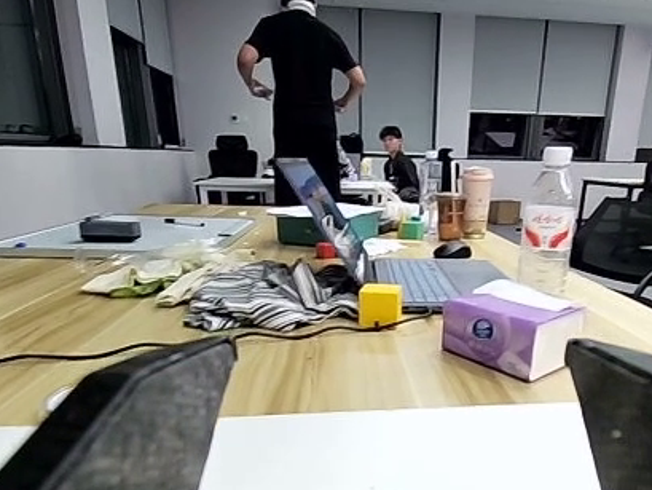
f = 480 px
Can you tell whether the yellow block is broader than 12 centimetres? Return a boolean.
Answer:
False
